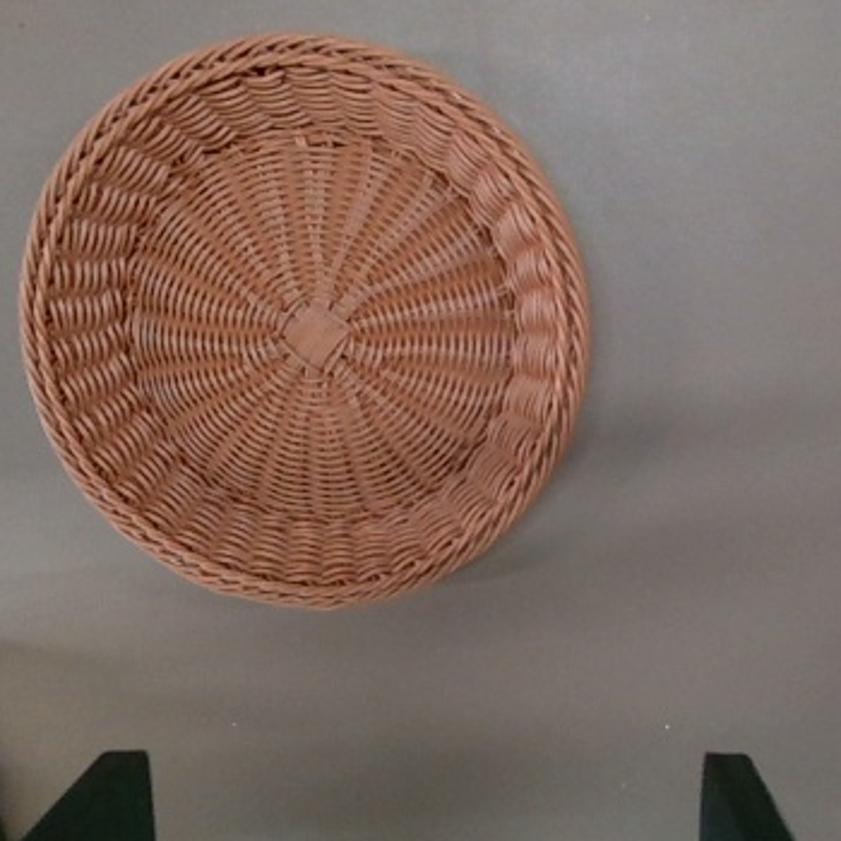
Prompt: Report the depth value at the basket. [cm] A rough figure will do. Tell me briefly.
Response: Roughly 52 centimetres.

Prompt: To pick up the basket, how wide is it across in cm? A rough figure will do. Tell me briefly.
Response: Maybe 29 centimetres.

